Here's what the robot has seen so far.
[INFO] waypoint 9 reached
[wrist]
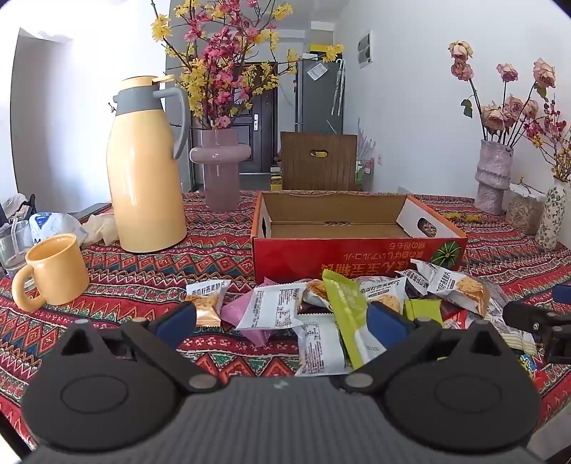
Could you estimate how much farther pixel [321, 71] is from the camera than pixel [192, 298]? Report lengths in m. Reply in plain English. Something like 2.42 m.
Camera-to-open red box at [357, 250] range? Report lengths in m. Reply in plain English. 0.33 m from the camera.
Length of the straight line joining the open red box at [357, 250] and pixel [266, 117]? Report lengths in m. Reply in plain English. Straight line: 4.79 m.
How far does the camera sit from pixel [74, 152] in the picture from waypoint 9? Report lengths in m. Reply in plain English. The depth is 2.28 m.
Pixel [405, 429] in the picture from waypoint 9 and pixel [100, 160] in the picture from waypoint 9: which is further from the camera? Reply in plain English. Pixel [100, 160] in the picture from waypoint 9 is further away.
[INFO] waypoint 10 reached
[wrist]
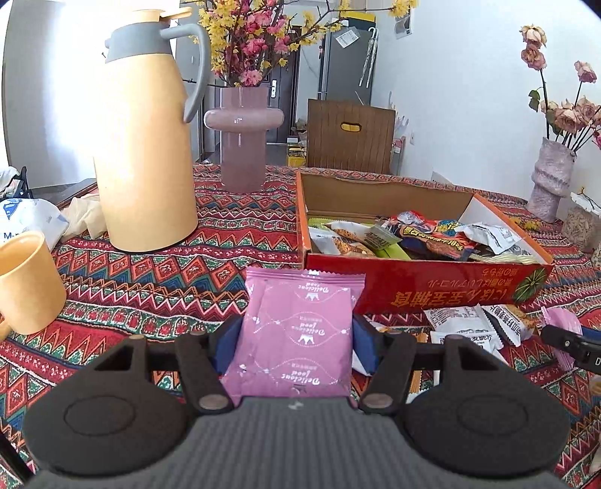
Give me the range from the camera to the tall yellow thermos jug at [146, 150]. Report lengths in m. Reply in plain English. It's about 0.27 m away.
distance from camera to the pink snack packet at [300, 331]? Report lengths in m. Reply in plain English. That's 0.13 m.
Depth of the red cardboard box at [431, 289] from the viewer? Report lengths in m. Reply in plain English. About 0.25 m.
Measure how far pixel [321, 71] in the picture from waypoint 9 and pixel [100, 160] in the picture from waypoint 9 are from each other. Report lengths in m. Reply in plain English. roughly 2.73 m
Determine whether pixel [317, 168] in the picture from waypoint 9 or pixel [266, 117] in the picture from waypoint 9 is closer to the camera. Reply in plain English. That's pixel [317, 168] in the picture from waypoint 9.
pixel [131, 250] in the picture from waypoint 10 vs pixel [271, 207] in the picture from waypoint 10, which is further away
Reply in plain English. Farther: pixel [271, 207] in the picture from waypoint 10
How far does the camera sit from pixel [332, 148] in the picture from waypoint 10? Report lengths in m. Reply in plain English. It's 1.18 m away.
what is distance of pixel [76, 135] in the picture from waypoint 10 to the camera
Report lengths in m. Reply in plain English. 2.17 m.
